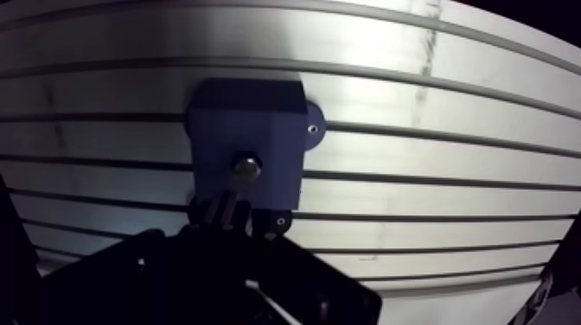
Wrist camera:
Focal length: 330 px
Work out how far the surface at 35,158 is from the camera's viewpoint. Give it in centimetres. About 29.3 cm.
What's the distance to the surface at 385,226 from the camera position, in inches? About 13.5 in.
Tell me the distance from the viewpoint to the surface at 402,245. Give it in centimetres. About 36.1 cm.
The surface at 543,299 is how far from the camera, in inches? About 16.8 in.
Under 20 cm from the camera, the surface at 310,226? No.
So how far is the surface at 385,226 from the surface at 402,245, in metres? About 0.042 m.
